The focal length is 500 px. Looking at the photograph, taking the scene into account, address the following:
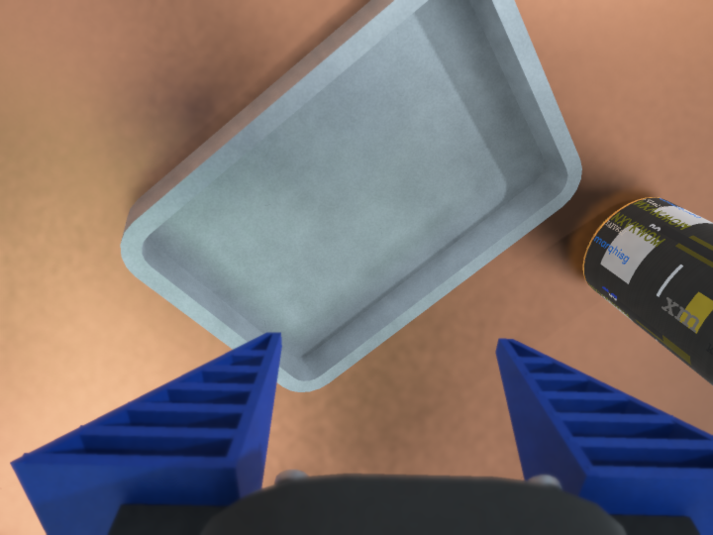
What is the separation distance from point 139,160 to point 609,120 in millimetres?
184

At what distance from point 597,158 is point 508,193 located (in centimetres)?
4.5

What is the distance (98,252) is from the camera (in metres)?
0.174

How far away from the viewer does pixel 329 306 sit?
211 millimetres

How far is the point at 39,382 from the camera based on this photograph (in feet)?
0.636

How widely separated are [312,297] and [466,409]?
0.415ft

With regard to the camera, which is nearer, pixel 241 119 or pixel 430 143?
pixel 241 119

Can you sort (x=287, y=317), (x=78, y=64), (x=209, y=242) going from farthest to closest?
1. (x=287, y=317)
2. (x=209, y=242)
3. (x=78, y=64)

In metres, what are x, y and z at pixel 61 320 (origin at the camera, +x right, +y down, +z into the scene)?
(-0.109, 0.020, 0.183)

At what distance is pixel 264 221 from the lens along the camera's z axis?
7.19 inches

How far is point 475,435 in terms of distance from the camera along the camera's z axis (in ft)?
0.957

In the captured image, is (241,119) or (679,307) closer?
(241,119)

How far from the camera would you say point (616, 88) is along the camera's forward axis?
0.200 meters

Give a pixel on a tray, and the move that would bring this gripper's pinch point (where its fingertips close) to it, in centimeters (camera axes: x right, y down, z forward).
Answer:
(360,185), offset (-0.6, -4.9, 6.6)

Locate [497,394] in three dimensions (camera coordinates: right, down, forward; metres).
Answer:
(0.079, 0.071, 0.278)

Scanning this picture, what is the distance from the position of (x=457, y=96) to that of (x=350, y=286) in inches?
3.35

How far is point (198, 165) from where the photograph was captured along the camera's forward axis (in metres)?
0.151

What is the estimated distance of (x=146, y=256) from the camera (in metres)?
0.163
